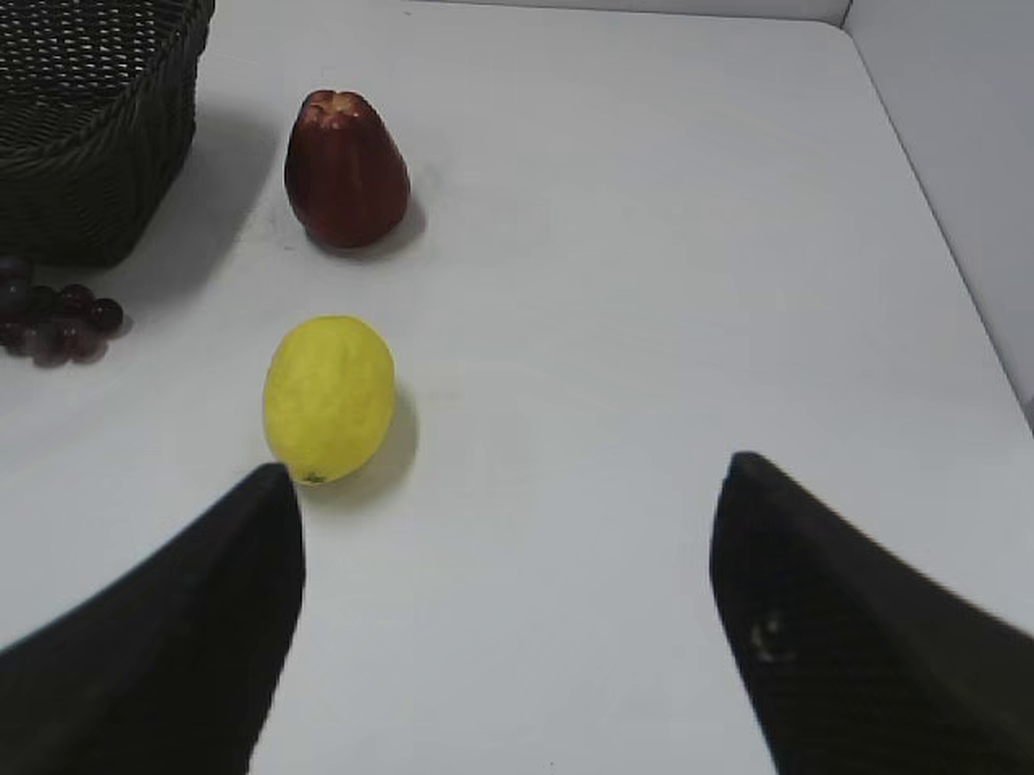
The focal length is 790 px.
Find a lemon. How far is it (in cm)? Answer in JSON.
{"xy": [332, 370], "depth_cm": 33.6}
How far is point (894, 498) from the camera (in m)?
0.376
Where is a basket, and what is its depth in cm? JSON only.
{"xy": [99, 73], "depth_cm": 49.8}
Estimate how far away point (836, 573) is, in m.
0.084
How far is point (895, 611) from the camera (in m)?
0.077
